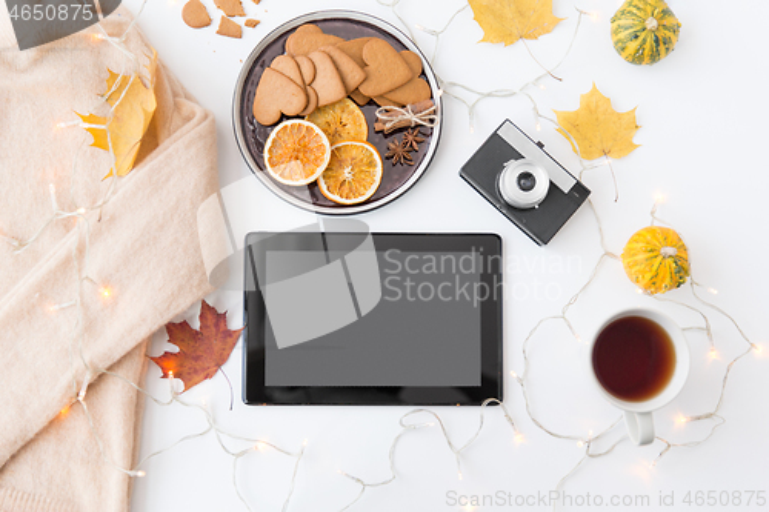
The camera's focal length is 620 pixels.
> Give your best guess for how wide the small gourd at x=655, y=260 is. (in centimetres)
6.5 centimetres
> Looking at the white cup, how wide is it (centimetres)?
8.7 centimetres
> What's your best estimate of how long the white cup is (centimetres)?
12.3 centimetres
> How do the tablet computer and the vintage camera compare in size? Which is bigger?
the tablet computer
